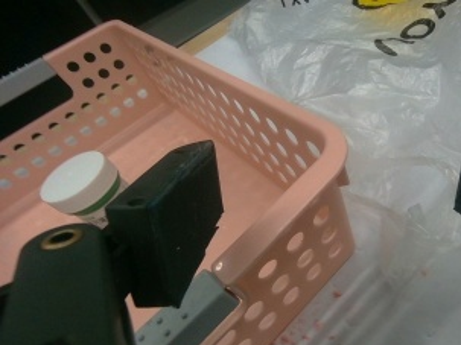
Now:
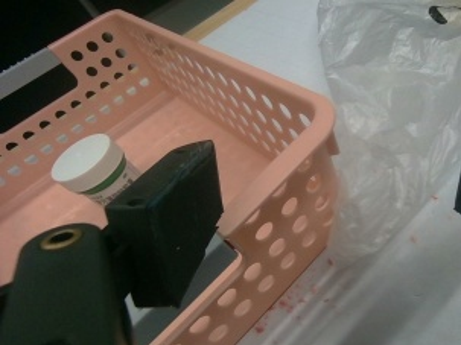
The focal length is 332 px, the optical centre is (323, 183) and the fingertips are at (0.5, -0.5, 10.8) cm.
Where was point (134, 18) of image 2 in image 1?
[133, 30]
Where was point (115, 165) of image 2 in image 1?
[109, 185]
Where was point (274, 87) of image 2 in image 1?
[280, 111]
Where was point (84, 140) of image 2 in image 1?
[77, 157]
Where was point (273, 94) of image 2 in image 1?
[278, 118]
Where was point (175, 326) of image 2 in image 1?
out of view
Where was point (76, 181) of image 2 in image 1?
[67, 202]
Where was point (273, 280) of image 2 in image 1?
[274, 317]
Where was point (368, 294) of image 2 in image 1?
[376, 331]
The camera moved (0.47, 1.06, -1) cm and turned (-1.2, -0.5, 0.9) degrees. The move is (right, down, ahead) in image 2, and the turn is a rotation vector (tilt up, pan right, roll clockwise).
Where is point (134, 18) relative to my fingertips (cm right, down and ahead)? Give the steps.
In image 1: (133, 30)
Lens distortion: small
Corrected for the turn = (133, 30) rotated by (1.2, 0.5, -0.9) degrees = (133, 25)
Shift in y = 25 − 18 = 7 px, too small to triangulate
Estimated depth ≈ 26.4 cm
Right of the camera ≈ -15.2 cm
Down from the camera ≈ -13.2 cm
From the fingertips = (right, down, depth) − fingertips = (-15.2, -13.2, 26.4) − (0.5, -0.5, 10.8) = (-15.7, -12.7, 15.6) cm
Would the fingertips close on that exact spot? no
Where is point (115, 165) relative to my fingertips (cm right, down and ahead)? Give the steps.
In image 1: (109, 185)
Lens distortion: small
Corrected for the turn = (109, 185) rotated by (1.2, 0.5, -0.9) degrees = (113, 181)
Shift in y = 181 − 165 = 16 px
Pixels from centre = 181 − 183 = -2 px
Depth = (focal length × move down − pixels from centre × move ahead) ÷ shift = (332 × 1.06 − (-2) × (-1)) ÷ 16 = (351.92 − 2) ÷ 16 = 349.92 ÷ 16 = 21.9 cm
Right of the camera = (x − centre x) × depth ÷ focal length = (115 − 323) × 21.9 ÷ 332 = -13.7 cm
Down from the camera = (y − centre y) × depth ÷ focal length = (165 − 183) × 21.9 ÷ 332 = -1.2 cm
From the fingertips = (right, down, depth) − fingertips = (-13.7, -1.2, 21.9) − (0.5, -0.5, 10.8) = (-14.2, -0.7, 11.1) cm
Would the fingertips close on that exact spot? no
